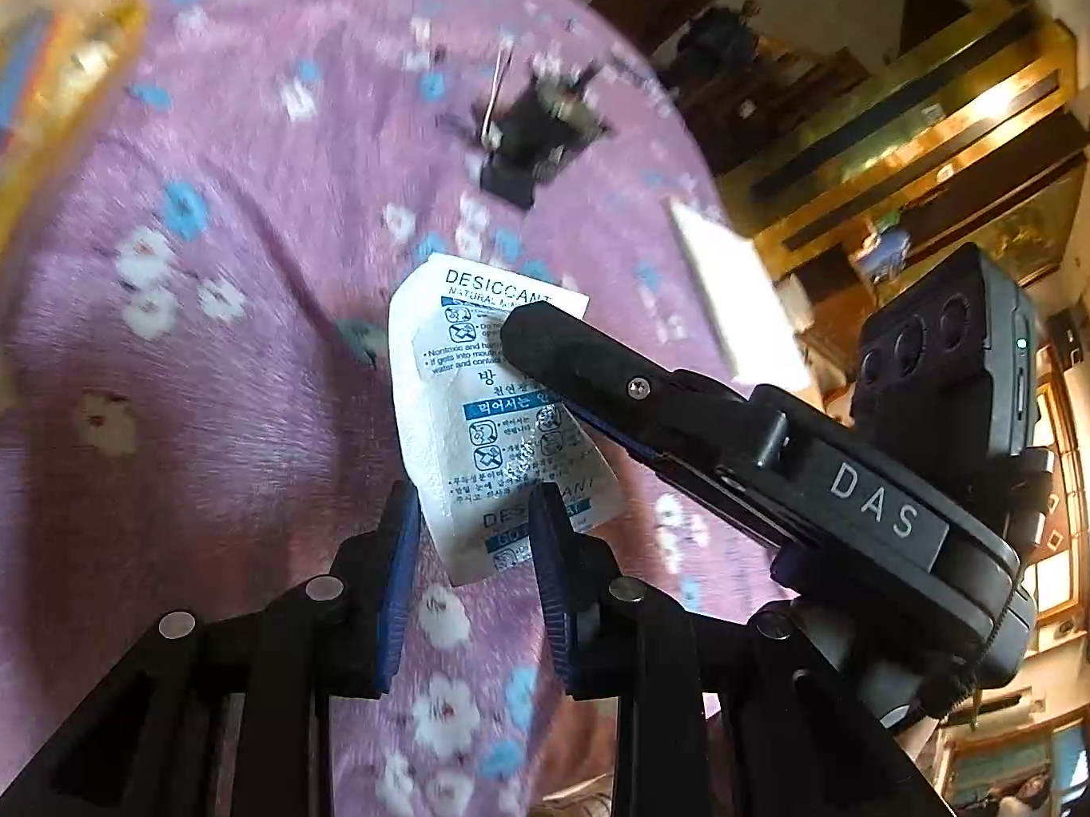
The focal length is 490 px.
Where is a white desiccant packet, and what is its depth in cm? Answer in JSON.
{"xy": [484, 433], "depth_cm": 13.4}
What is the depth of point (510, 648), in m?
0.154
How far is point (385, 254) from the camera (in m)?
0.208
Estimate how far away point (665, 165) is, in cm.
47.8
